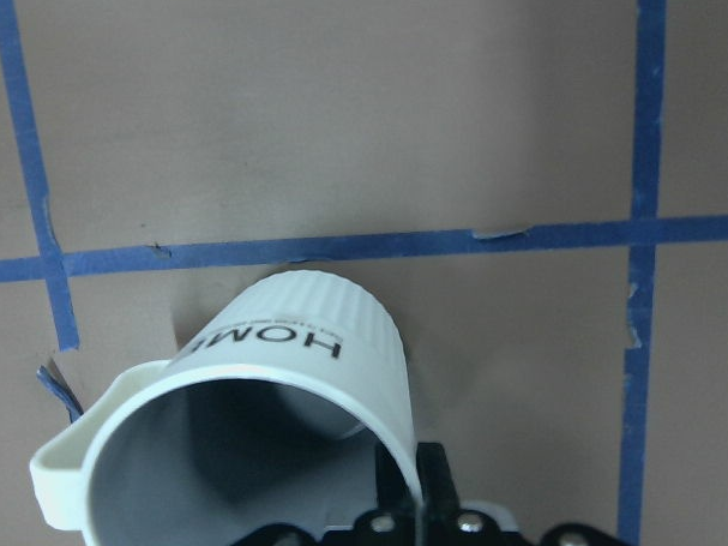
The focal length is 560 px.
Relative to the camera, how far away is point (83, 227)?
232 millimetres

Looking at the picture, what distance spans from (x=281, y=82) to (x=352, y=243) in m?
0.067

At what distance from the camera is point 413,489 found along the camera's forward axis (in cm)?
12.7

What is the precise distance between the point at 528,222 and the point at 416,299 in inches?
2.08

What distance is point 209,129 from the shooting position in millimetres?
219

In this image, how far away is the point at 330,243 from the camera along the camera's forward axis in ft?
0.734

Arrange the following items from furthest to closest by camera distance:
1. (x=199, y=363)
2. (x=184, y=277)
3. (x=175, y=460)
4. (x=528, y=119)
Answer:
1. (x=184, y=277)
2. (x=528, y=119)
3. (x=175, y=460)
4. (x=199, y=363)

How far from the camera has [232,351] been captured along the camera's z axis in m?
0.134

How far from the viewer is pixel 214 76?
0.215 metres

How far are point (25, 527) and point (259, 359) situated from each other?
223 millimetres

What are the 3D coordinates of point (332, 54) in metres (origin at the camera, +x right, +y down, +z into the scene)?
(-0.012, -0.082, 0.209)

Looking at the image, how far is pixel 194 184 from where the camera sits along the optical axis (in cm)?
22.4

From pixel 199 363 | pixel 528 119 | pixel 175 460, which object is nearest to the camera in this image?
pixel 199 363

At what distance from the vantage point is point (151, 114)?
8.65 inches

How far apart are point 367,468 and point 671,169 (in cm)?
15.8

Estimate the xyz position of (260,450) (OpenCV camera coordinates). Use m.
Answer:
(-0.039, 0.068, 0.212)

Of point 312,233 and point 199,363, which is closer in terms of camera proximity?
point 199,363

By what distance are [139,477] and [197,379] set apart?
0.162 feet

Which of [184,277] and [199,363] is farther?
[184,277]

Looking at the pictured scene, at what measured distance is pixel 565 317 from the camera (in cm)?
22.2

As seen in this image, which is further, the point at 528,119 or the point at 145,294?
the point at 145,294

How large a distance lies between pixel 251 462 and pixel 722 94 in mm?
217

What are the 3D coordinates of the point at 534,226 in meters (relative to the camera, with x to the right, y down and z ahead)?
(0.066, -0.018, 0.215)
